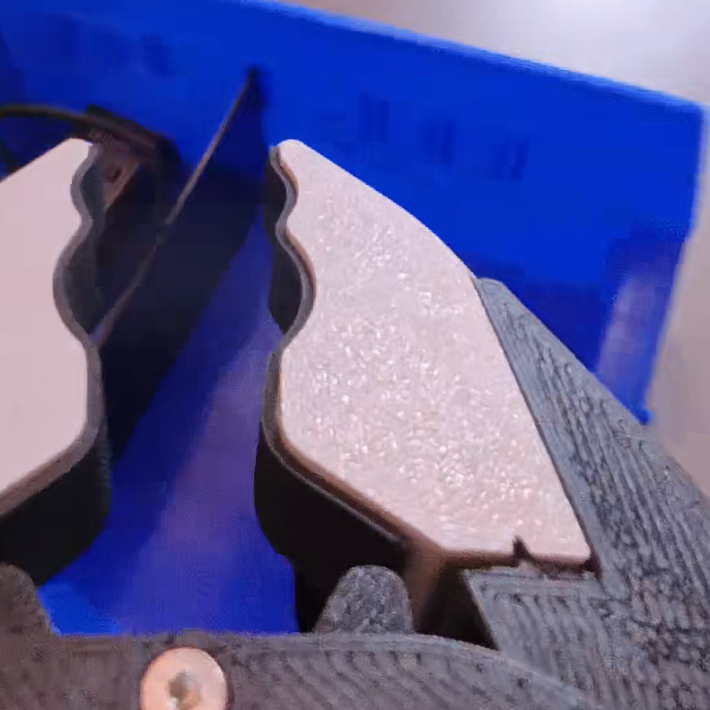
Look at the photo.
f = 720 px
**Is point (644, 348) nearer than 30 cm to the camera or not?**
yes

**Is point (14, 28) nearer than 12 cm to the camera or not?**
no

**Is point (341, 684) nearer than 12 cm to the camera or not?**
yes

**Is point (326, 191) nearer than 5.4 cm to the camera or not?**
no

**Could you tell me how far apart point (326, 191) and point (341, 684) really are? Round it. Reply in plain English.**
Between point (326, 191) and point (341, 684), the distance is 7 cm.

